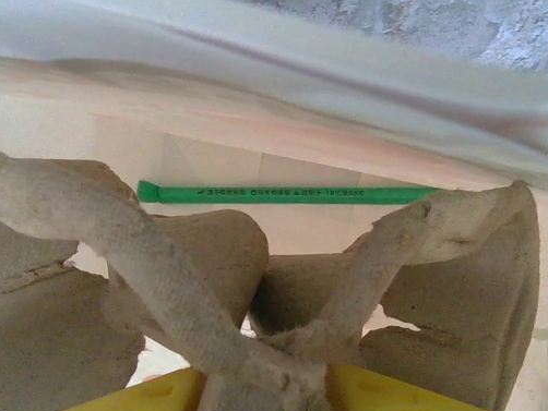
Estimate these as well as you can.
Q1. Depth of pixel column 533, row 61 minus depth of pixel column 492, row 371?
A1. Roughly 14.8 cm.

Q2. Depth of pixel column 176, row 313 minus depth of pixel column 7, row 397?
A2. Roughly -3.9 cm.

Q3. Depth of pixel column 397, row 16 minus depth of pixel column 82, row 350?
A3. Roughly 14.9 cm.

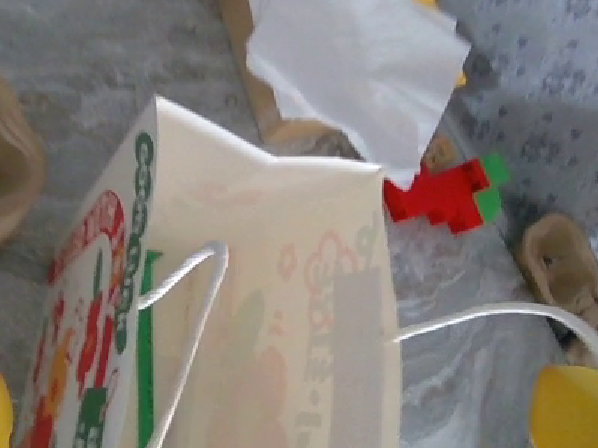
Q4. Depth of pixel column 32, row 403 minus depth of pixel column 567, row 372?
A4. Roughly 27.6 cm.

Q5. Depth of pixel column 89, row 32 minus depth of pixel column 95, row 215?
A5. Roughly 19.1 cm.

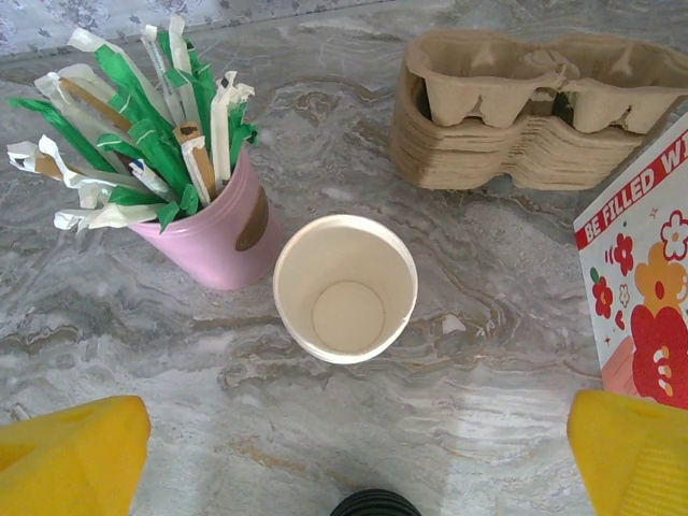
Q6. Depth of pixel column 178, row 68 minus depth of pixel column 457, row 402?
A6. Roughly -11.0 cm.

